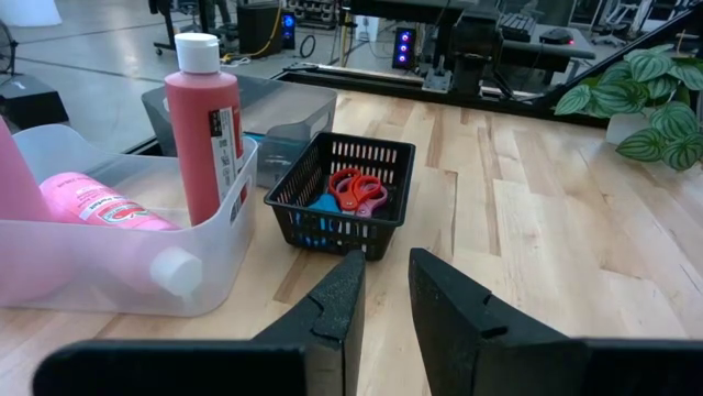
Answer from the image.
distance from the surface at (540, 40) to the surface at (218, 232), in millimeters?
1147

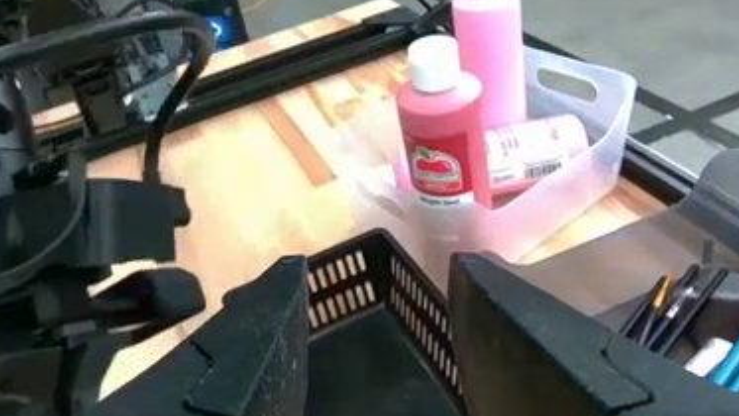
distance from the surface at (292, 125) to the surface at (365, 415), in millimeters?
365

